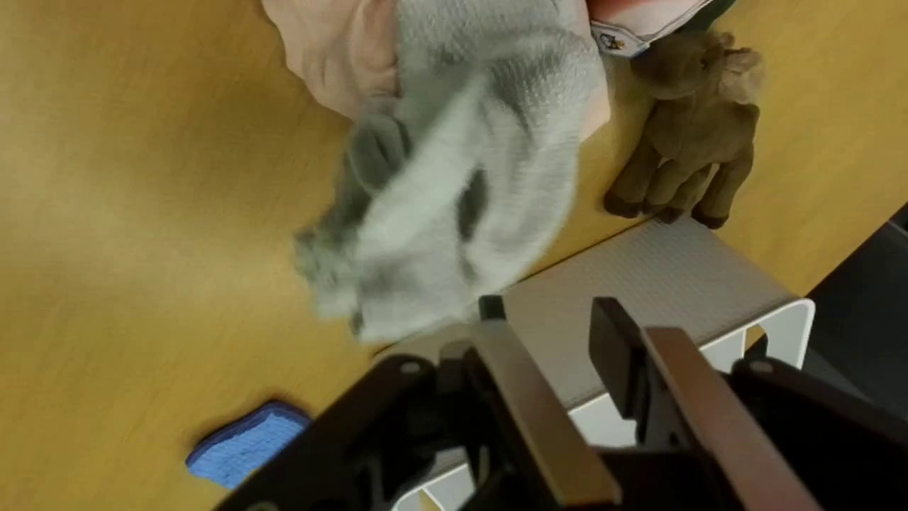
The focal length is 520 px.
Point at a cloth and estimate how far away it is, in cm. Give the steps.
Position in the image: (244, 444)
Edges: (202, 477), (289, 405)
Size in the image = √((289 - 202)² + (477 - 405)²) = 113 px
Physical size ≈ 11.4 cm
Depth = focal length · physical size / size in the image = 520 · 11.4 / 113 = 52.5 cm
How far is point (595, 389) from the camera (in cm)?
41.5
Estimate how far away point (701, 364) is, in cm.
11.9
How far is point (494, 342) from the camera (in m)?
0.134
